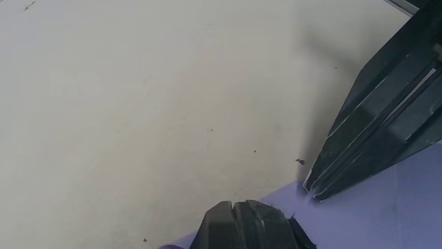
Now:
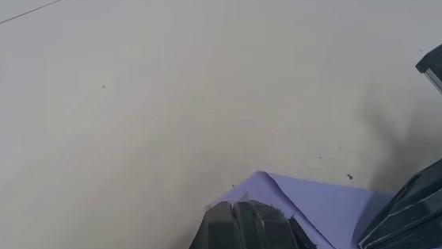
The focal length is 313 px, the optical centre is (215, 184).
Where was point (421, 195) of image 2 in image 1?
moved
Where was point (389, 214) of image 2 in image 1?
moved
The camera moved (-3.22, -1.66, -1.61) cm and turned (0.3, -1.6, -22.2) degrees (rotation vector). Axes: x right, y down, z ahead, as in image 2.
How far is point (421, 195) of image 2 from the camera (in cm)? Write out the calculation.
Match in image 1: it moved, so can't triangulate
Depth ≈ 10.9 cm
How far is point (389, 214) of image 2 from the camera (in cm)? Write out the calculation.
Match in image 1: it moved, so can't triangulate
Depth ≈ 11.1 cm
